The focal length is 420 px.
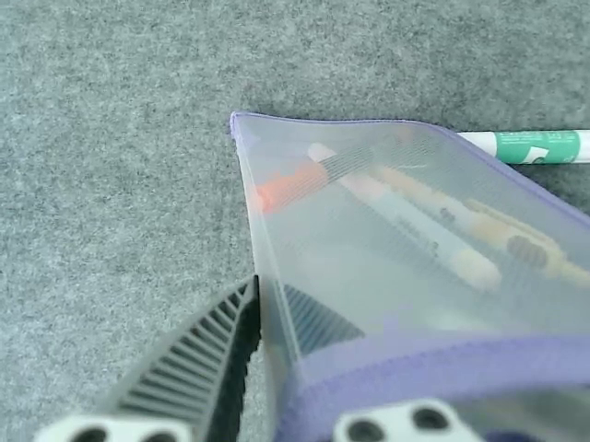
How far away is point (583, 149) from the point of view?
0.245 m

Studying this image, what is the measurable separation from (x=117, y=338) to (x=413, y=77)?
25.3 cm

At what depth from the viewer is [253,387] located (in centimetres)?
25.8

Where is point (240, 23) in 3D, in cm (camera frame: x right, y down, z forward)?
(-3.5, -13.2, 27.8)

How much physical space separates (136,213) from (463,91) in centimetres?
22.5

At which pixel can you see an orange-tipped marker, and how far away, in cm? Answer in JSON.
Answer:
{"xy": [290, 184], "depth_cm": 21.1}

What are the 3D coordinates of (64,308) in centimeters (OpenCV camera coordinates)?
(-14.9, 5.7, 27.1)

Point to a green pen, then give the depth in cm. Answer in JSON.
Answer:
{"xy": [530, 146], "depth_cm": 24.5}

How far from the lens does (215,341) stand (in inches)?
4.05

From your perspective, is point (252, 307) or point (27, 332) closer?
point (252, 307)

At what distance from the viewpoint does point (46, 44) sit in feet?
0.931

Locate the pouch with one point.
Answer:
(396, 286)

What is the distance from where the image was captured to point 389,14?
273 millimetres

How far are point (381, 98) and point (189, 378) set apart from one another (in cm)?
22.7

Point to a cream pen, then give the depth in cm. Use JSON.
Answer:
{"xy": [415, 226], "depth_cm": 19.5}

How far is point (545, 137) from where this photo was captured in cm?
24.6

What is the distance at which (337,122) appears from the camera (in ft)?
0.869

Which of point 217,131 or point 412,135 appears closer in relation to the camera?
point 412,135

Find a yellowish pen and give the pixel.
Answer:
(521,247)

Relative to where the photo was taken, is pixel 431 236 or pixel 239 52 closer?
pixel 431 236

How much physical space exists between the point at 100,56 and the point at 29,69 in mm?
51

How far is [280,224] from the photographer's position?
18.8cm
